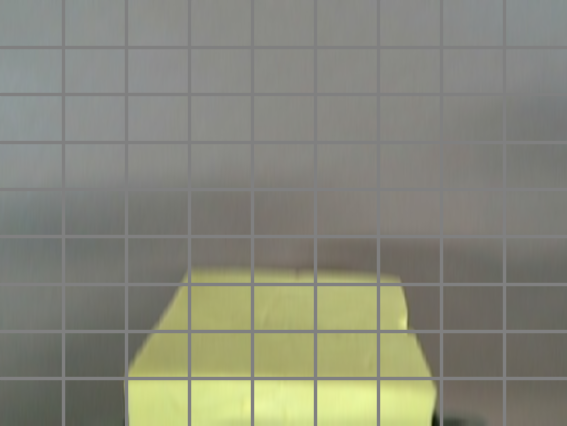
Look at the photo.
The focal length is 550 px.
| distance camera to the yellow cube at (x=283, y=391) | 10.5 centimetres. |
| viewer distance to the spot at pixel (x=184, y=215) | 22.4 centimetres. |
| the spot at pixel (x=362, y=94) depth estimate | 20.3 centimetres. |
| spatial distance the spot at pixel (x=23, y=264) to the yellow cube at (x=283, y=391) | 17.1 centimetres. |
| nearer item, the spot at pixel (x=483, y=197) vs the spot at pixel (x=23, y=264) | The spot at pixel (x=483, y=197). |
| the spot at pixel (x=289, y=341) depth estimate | 12.0 centimetres. |
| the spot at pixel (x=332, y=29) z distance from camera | 19.9 centimetres. |
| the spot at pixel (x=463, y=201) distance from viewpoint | 20.6 centimetres. |
